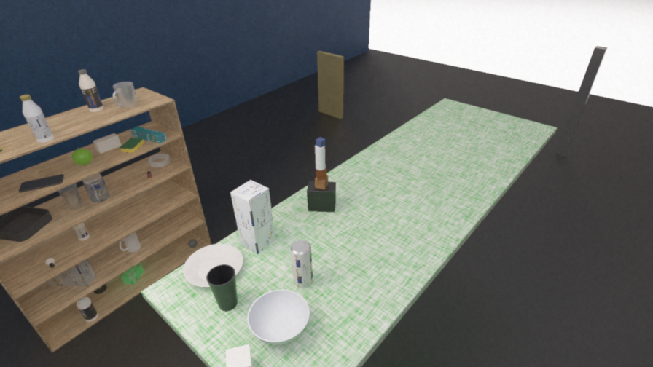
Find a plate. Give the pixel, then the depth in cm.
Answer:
(209, 260), 111.9 cm

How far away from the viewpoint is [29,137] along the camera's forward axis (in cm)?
150.7

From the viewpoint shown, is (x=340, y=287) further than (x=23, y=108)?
No

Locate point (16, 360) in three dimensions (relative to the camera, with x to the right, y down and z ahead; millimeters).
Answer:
(-1407, 802, 1739)

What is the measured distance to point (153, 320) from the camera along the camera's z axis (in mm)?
1901

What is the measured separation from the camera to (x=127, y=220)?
1.951 metres

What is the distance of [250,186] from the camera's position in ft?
3.568

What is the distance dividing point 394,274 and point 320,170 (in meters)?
0.395

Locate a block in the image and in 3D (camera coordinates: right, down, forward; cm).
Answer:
(321, 198), at (-1.6, 4.9, 126.8)

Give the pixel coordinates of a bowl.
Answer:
(278, 317)

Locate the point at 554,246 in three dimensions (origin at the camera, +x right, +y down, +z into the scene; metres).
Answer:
(1.350, 0.374, 2.270)

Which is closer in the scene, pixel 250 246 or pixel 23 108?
pixel 250 246

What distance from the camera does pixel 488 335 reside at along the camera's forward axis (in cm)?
179.7

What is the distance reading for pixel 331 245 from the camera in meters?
1.168

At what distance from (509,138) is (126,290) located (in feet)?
6.780

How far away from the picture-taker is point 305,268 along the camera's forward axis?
98.6cm

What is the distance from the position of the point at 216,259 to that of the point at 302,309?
1.091 ft

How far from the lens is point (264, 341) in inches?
33.43

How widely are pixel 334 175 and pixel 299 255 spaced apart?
57.4 centimetres

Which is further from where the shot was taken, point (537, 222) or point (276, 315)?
point (537, 222)

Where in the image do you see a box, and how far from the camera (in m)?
(253,215), 1.065 m
